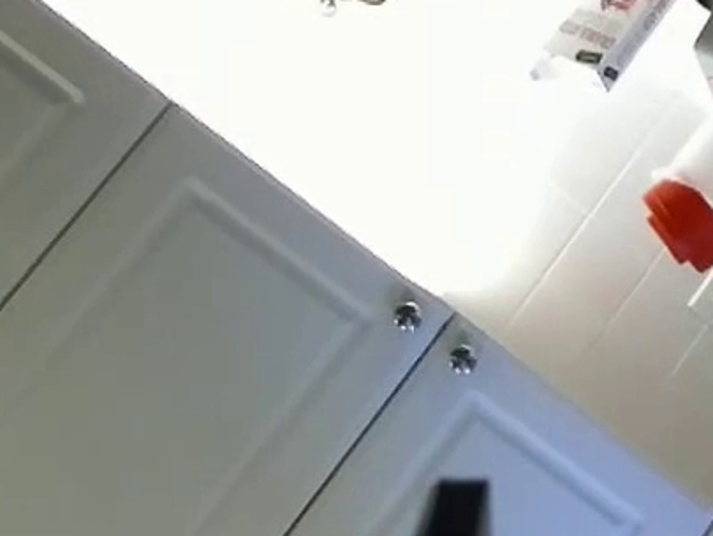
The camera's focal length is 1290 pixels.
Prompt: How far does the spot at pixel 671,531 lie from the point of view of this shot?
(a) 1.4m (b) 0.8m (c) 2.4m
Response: a

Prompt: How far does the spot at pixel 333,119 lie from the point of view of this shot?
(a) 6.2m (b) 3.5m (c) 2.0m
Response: c

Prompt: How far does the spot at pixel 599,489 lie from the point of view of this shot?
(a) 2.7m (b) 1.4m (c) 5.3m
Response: b

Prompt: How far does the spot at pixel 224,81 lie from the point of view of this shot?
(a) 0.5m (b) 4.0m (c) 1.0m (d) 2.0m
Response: d

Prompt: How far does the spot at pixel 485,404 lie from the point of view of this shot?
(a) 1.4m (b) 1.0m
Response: a

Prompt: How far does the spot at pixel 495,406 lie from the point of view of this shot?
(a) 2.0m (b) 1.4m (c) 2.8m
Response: b

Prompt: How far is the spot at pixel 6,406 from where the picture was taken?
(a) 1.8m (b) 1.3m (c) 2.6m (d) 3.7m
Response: b

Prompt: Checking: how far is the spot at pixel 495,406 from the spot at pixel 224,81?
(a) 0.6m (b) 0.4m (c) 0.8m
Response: c

